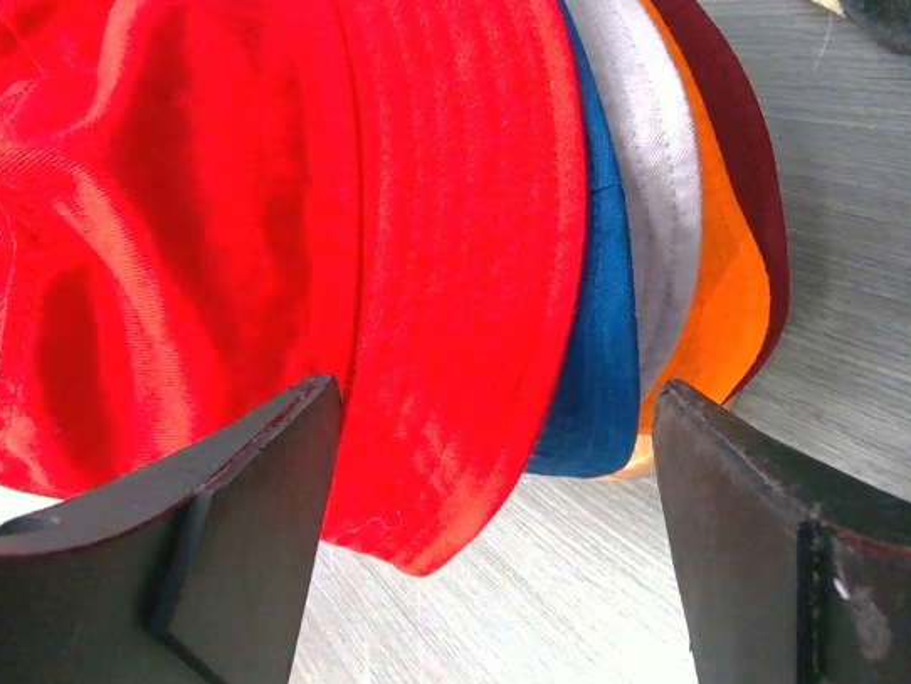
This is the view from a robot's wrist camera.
What distance lies between the red hat at x=195, y=168 and the tips of the gripper?
A. 8.0 centimeters B. 3.2 centimeters C. 5.1 centimeters D. 12.6 centimeters
Answer:
A
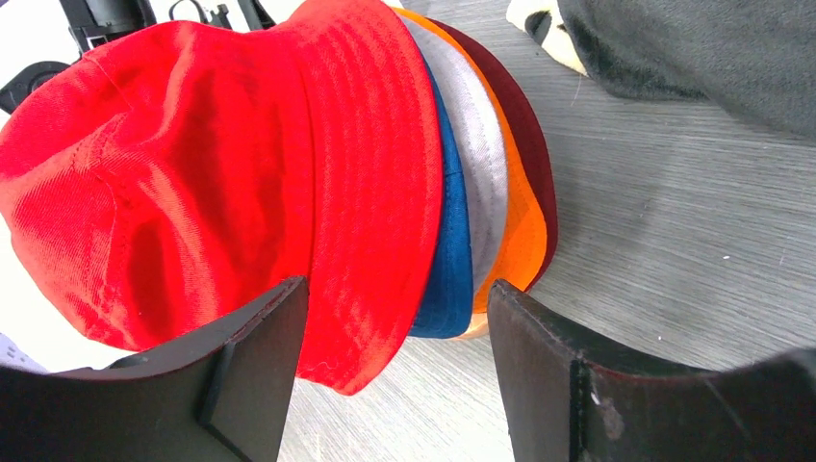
What distance lies between the red hat at x=222, y=159 and the tips of the gripper?
A. 8.1 centimeters B. 4.4 centimeters
Answer:
A
